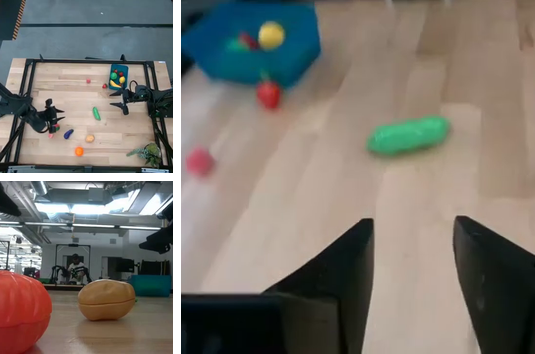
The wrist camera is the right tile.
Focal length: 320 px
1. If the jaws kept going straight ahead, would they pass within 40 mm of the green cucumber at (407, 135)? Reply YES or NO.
YES
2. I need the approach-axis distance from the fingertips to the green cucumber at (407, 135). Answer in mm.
228 mm
